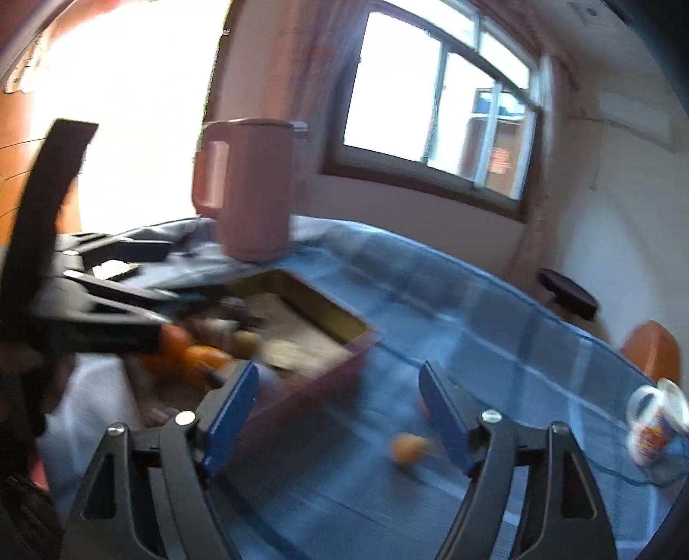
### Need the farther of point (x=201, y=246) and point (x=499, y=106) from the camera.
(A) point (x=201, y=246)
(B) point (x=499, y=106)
B

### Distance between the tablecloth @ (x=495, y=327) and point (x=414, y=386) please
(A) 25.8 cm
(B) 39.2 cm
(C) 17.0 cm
C

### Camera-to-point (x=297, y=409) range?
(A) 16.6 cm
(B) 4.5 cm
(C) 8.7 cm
A

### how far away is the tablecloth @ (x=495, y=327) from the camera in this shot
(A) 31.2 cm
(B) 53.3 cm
A

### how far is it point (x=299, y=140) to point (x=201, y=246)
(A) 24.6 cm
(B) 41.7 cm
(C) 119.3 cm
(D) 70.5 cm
A

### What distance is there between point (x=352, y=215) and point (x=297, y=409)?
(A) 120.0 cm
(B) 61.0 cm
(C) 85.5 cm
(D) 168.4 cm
A

